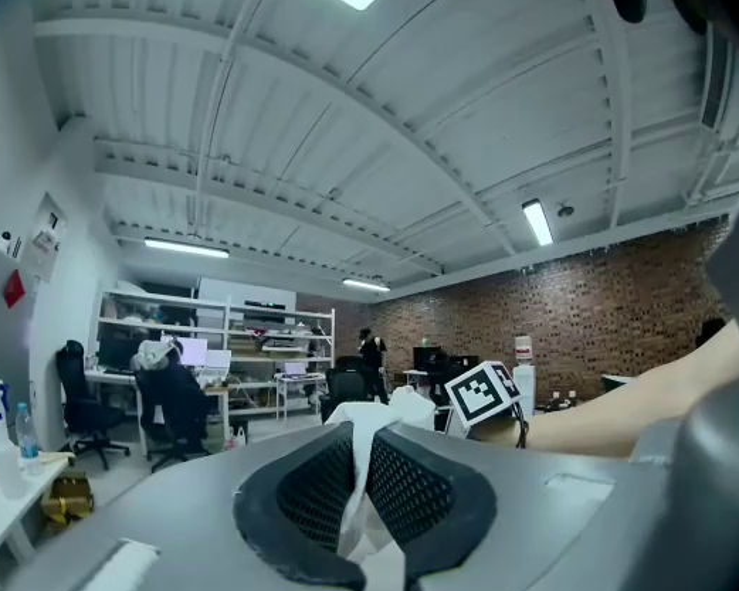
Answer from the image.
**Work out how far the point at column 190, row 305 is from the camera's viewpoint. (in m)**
Approx. 2.650 metres.

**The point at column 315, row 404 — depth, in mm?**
Approx. 3477 millimetres.

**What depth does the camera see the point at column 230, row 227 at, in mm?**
Approx. 2655 millimetres.

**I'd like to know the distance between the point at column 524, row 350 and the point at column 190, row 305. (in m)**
Approx. 5.111 metres.

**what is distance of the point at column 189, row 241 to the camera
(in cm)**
Approx. 271.9 centimetres.

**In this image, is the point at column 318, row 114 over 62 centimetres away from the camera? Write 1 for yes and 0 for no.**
1

